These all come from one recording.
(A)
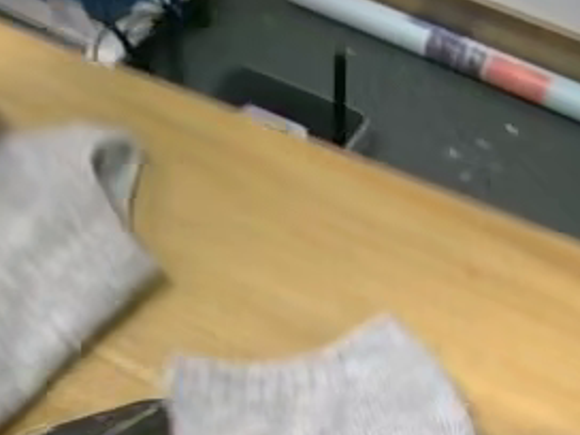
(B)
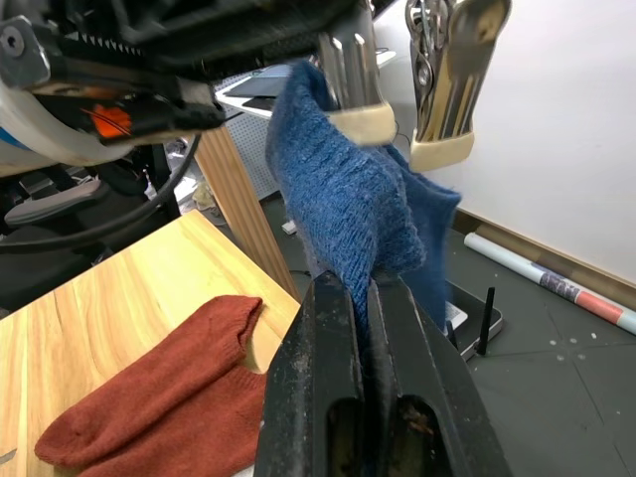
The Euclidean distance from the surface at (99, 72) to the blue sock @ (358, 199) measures 0.073 metres.
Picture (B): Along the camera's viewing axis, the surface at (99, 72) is 0.097 metres out.
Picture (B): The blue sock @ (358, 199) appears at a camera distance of 0.091 metres.
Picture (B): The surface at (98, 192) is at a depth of 0.951 metres.
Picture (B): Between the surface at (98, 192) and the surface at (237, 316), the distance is 0.784 metres.
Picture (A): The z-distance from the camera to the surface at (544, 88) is 1.149 metres.
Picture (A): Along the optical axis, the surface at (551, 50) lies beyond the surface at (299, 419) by 0.939 metres.
